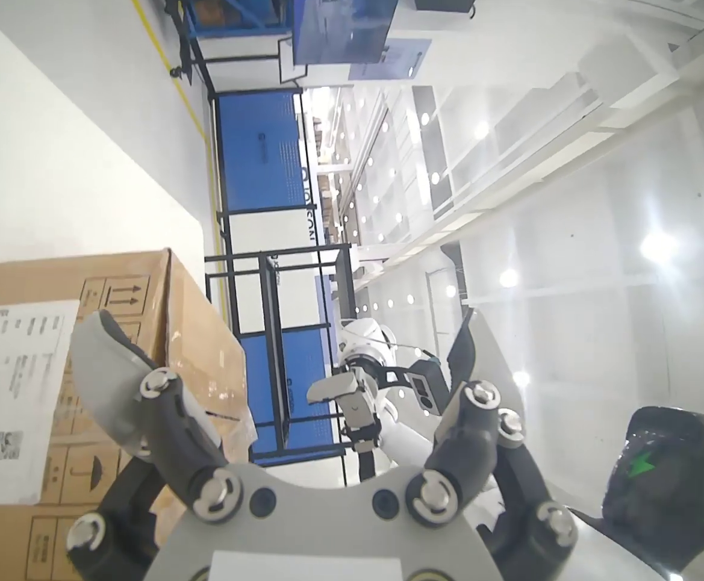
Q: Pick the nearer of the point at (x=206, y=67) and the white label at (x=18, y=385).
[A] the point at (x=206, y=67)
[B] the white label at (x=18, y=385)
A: [B] the white label at (x=18, y=385)
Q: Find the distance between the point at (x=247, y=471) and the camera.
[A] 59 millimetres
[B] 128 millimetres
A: [A] 59 millimetres
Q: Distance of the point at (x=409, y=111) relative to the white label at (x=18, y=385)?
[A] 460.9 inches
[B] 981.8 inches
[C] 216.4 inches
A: [C] 216.4 inches
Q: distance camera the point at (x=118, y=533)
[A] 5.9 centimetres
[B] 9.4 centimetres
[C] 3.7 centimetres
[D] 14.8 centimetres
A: [A] 5.9 centimetres
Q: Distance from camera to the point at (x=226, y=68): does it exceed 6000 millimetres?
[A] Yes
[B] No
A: [B] No
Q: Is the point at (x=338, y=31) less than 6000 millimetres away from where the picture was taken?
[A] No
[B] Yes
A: [B] Yes
